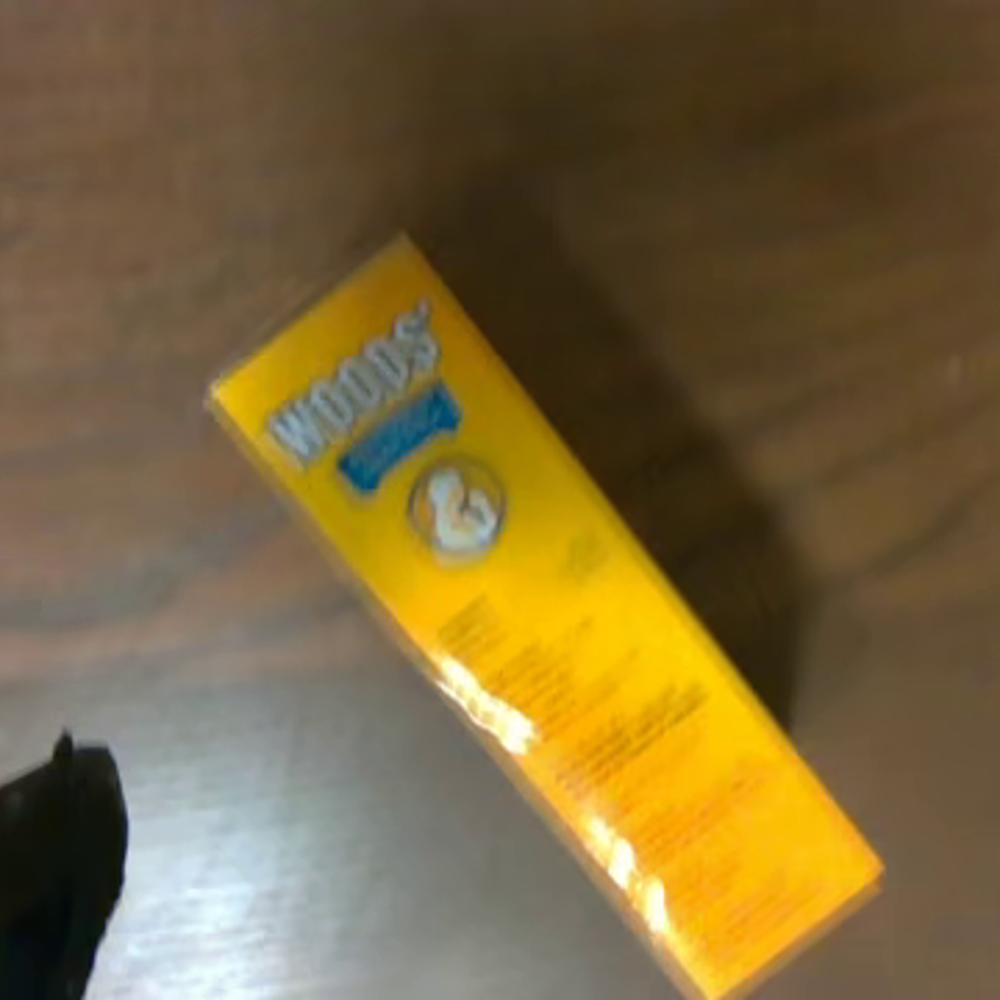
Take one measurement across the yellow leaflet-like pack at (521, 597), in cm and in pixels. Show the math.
True span ≈ 13.9 cm
Endpoints: (304, 315), (792, 949)
Apparent span = √((792 - 304)² + (949 - 315)²) = 800 px
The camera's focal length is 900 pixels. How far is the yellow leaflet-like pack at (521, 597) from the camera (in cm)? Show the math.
Distance = focal length · true span / apparent span = 900 · 13.9 / 800 = 15.6 cm
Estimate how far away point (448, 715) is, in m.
0.21
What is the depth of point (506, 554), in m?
0.15
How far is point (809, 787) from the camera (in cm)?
16.0
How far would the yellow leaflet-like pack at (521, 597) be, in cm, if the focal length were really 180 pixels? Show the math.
Distance = focal length · true span / apparent span = 180 · 13.9 / 800 = 3.1 cm
